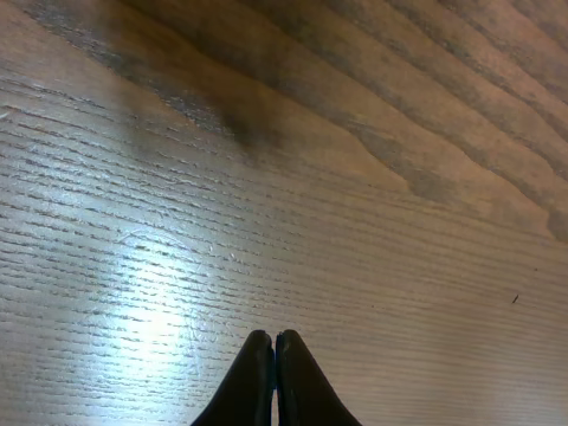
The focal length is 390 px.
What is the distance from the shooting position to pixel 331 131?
131 millimetres

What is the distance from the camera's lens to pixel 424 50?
0.13 m

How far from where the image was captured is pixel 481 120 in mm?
145

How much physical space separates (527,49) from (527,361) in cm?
18.1

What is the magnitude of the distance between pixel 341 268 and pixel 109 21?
0.381 feet

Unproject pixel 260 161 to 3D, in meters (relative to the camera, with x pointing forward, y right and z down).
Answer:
(0.128, -0.008, -0.017)

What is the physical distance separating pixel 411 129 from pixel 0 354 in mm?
167

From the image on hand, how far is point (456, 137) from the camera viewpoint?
0.14 meters

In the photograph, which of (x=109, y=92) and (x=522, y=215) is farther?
(x=522, y=215)

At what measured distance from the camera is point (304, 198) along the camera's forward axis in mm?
139

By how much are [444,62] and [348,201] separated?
0.06m

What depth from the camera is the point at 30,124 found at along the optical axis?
0.344 ft

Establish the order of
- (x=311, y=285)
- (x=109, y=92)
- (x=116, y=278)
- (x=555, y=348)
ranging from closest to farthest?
1. (x=109, y=92)
2. (x=116, y=278)
3. (x=311, y=285)
4. (x=555, y=348)

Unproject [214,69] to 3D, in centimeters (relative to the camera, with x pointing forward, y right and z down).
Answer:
(11.2, -2.0, -4.2)

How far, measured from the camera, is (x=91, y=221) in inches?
4.79

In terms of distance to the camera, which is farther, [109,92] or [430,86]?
[430,86]

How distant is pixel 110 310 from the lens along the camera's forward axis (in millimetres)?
138
